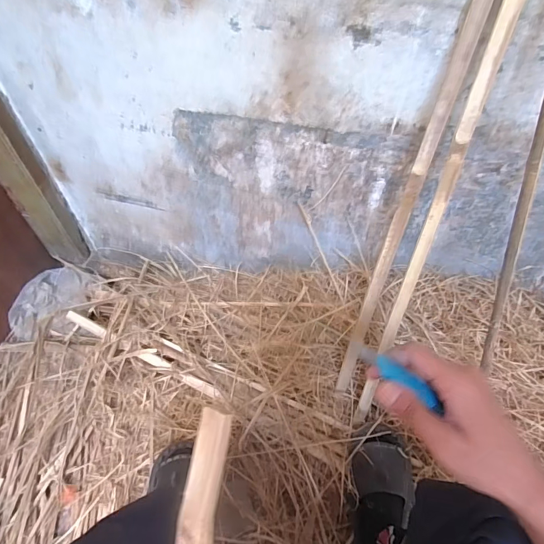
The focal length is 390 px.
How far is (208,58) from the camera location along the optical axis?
2.368 feet

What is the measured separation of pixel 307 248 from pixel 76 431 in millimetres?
710

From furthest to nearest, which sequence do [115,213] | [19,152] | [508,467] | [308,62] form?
[115,213]
[19,152]
[308,62]
[508,467]

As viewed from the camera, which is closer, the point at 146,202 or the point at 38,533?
the point at 38,533

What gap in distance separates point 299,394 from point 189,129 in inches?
24.34

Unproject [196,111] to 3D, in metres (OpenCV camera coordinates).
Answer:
(-0.145, -0.305, 0.809)

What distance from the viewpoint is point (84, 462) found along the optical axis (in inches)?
35.18

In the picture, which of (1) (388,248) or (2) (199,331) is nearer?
(1) (388,248)

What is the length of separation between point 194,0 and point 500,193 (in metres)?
0.62

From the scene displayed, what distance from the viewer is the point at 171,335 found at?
3.270 feet

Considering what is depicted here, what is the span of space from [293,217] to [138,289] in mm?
489

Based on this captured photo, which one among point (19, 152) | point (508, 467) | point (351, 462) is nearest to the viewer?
point (508, 467)

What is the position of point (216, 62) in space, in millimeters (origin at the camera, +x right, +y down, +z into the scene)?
(-93, -355, 723)

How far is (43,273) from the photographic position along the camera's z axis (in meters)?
1.18

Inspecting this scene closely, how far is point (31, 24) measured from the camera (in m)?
0.77

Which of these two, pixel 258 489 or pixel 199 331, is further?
pixel 199 331

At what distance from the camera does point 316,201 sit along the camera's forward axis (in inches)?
34.68

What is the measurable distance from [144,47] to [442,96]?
1.675 ft

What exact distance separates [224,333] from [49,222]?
57.2 centimetres

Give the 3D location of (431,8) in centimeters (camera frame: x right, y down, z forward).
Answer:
(22.5, -36.3, 58.0)

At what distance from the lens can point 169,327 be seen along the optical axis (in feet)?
3.29

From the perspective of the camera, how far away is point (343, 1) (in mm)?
605

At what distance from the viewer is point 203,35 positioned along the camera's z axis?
69.6cm
